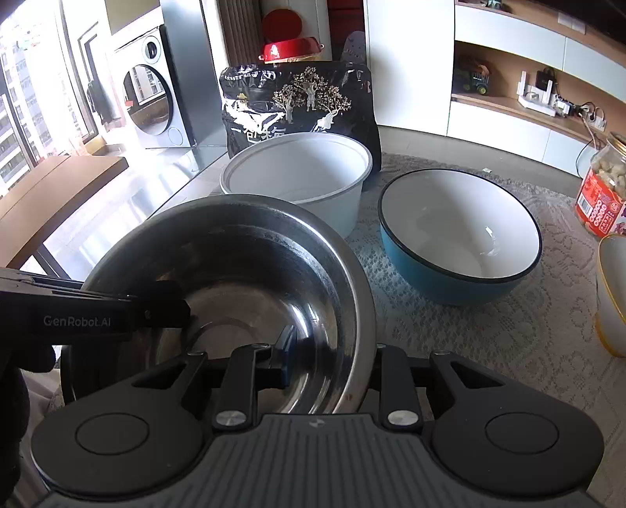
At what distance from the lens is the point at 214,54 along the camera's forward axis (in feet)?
3.441

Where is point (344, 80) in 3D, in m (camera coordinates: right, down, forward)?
(0.032, -0.209, 0.285)

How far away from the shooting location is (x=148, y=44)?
3.640 ft

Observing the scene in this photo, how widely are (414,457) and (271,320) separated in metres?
0.125

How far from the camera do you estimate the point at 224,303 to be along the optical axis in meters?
0.168

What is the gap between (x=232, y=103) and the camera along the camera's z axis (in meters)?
0.372

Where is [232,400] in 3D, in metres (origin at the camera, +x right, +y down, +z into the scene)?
(-0.020, 0.033, 0.062)

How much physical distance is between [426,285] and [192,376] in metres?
0.171

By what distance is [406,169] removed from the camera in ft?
1.284

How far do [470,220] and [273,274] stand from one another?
20.5 centimetres

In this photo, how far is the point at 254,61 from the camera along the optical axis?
1205 mm

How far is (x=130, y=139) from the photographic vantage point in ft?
5.939

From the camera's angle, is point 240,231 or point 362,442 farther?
point 240,231

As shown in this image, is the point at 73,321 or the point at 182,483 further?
the point at 73,321

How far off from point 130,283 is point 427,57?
1.570m

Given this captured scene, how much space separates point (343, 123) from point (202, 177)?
1188 mm

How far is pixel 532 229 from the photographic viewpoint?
197 millimetres

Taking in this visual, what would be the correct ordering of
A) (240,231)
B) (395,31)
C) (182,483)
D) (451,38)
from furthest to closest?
(395,31) > (451,38) > (240,231) > (182,483)

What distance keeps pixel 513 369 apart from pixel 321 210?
0.687 feet

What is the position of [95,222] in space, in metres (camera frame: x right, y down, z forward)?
(-1.250, -0.233, 1.289)

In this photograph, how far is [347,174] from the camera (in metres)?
0.304

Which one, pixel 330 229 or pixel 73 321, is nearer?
pixel 73 321

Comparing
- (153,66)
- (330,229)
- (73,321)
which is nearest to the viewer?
(73,321)
